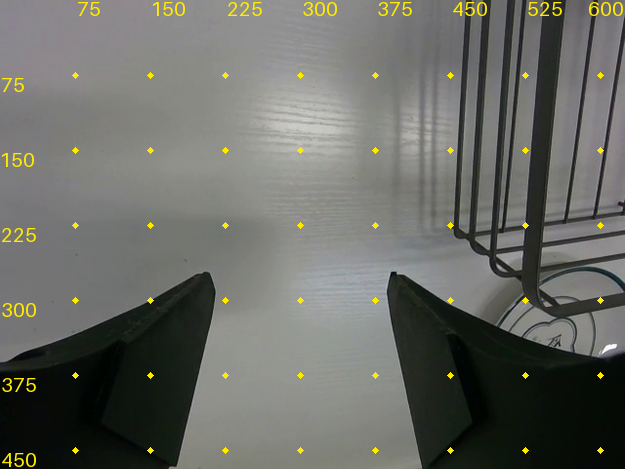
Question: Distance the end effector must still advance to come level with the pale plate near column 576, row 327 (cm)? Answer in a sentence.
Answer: The pale plate near column 576, row 327 is 7.9 cm ahead.

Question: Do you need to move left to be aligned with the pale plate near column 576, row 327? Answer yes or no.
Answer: no

